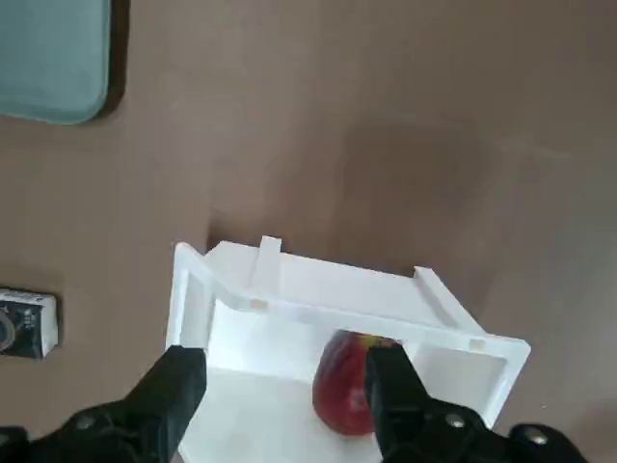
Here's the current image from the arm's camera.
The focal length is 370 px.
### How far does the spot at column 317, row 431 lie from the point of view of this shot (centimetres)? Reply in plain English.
30.9 centimetres.

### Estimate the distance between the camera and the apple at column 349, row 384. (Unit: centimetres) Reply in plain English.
Depth: 28.7 centimetres.

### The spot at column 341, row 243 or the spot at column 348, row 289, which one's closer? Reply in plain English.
I'd say the spot at column 348, row 289.

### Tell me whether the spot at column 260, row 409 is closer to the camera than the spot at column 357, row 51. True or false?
False.

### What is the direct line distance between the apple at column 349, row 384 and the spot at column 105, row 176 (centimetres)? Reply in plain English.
My estimate is 25.2 centimetres.

